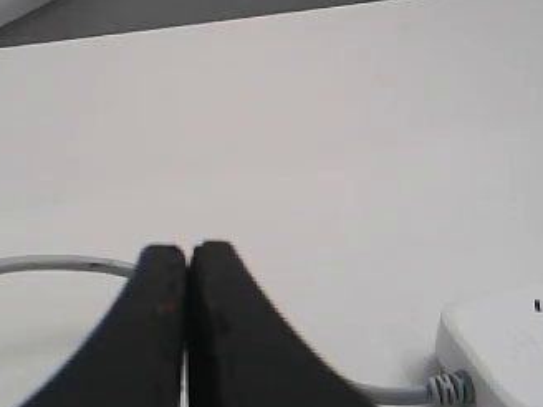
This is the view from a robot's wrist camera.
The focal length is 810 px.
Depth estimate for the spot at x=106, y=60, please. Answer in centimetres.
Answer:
Roughly 62.4 centimetres from the viewpoint.
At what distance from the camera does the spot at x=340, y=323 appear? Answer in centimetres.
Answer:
39.5 centimetres.
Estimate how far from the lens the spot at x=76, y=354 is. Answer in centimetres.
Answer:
The depth is 8.5 centimetres.
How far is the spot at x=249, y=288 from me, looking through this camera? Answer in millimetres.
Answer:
It's 103 millimetres away.
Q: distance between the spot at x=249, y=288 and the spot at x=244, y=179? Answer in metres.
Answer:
roughly 0.388 metres
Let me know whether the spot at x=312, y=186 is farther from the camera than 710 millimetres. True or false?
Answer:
False
